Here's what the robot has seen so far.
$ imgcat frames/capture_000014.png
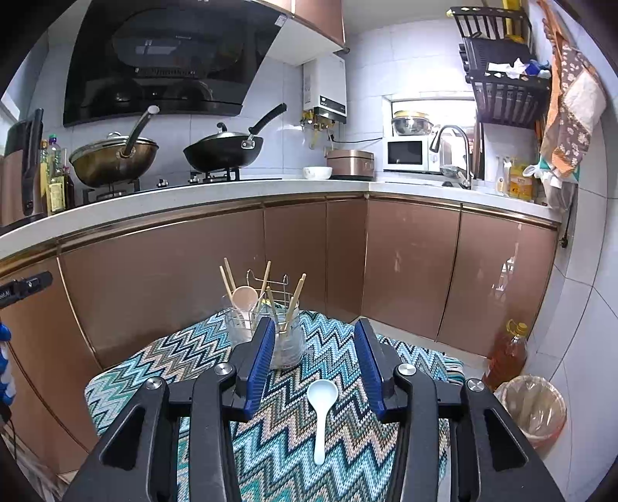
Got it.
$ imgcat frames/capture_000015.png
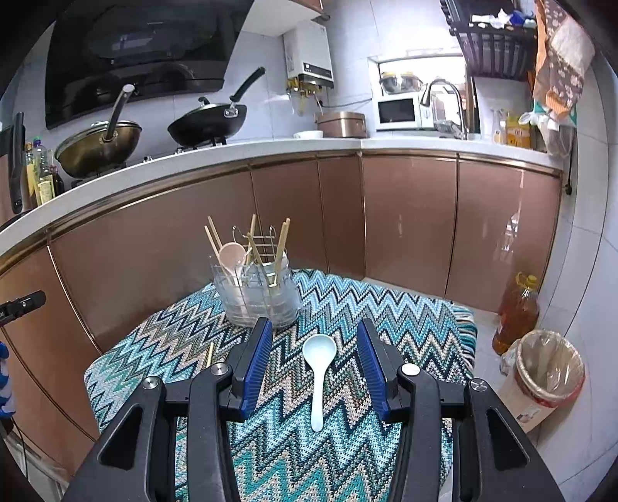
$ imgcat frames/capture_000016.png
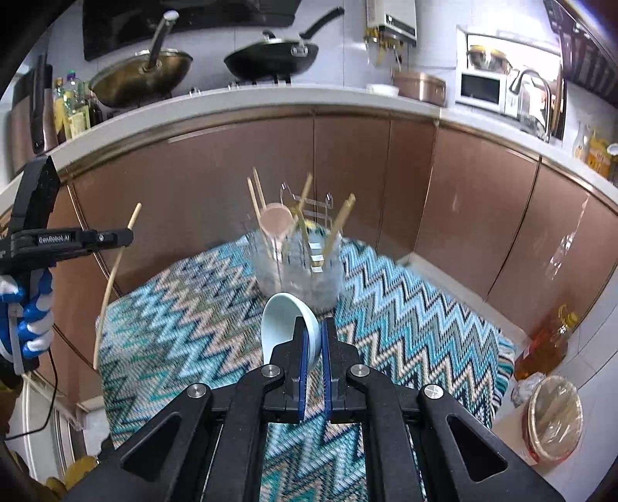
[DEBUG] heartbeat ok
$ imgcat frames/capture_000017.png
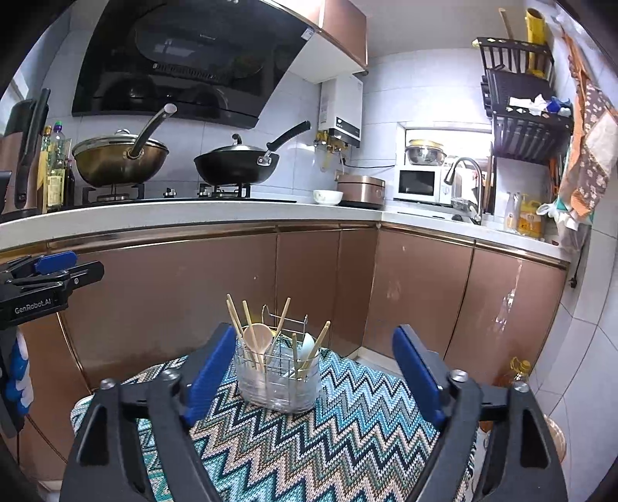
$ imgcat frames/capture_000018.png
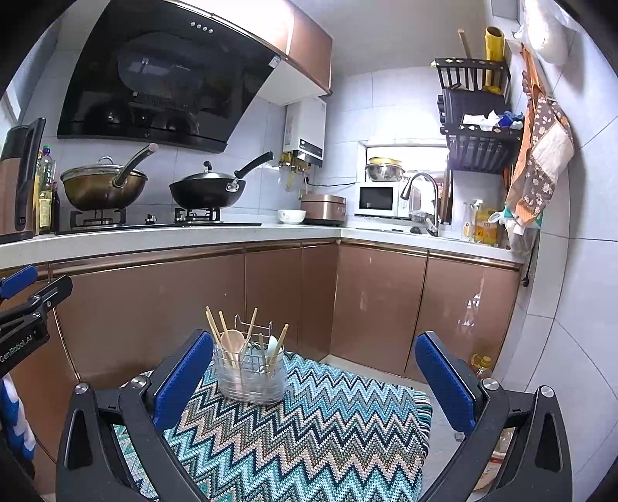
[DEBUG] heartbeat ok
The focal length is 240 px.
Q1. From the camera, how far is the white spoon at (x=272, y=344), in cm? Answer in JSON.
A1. {"value_cm": 44.4}

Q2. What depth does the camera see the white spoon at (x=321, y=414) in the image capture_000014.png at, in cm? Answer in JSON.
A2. {"value_cm": 31.5}

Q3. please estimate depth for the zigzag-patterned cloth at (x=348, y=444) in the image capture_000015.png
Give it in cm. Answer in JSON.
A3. {"value_cm": 20.6}

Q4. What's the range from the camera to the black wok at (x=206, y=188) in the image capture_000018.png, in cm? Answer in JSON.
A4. {"value_cm": 75.4}

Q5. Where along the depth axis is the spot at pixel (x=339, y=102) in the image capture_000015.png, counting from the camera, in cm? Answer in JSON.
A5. {"value_cm": 145.3}

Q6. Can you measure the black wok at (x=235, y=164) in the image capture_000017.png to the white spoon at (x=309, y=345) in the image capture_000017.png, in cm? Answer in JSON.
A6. {"value_cm": 60.6}

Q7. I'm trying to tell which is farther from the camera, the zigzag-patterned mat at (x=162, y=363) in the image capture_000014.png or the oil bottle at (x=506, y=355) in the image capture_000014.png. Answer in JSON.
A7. {"value": "oil bottle"}

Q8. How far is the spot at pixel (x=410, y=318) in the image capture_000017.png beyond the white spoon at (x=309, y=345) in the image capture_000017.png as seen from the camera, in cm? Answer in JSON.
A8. {"value_cm": 65.9}

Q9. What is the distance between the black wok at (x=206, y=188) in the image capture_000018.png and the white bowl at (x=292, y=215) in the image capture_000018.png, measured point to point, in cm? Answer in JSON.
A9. {"value_cm": 73.0}

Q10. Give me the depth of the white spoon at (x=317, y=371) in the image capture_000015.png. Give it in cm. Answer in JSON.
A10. {"value_cm": 30.9}

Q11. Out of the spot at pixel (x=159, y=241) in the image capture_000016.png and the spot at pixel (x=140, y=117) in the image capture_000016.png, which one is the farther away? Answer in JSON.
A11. {"value": "spot at pixel (x=159, y=241) in the image capture_000016.png"}

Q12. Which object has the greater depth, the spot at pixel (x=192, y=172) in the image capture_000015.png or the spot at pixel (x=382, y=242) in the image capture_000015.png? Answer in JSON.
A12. {"value": "spot at pixel (x=382, y=242) in the image capture_000015.png"}

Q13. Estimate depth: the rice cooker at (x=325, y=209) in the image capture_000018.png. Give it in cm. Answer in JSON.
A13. {"value_cm": 154.0}

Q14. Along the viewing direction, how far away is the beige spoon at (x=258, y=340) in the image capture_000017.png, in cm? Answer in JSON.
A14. {"value_cm": 37.9}

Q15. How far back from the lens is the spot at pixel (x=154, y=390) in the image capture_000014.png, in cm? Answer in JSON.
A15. {"value_cm": 6.0}

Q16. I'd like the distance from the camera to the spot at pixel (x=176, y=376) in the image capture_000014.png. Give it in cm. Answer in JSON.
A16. {"value_cm": 36.7}

